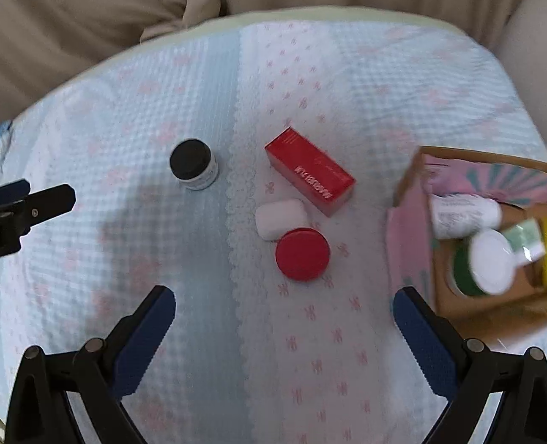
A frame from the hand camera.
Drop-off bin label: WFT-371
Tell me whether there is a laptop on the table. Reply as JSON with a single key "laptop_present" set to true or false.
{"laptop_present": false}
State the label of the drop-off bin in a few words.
Bin WFT-371
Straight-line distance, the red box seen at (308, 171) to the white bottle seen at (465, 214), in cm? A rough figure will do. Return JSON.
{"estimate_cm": 17}
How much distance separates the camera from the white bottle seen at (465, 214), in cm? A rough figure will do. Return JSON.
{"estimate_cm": 21}
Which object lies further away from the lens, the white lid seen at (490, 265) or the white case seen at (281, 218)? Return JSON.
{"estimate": "white case"}
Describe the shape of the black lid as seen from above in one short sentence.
The black lid is round.
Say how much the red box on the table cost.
Can't tell from the photo.
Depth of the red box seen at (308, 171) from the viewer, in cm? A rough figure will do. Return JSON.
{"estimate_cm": 27}
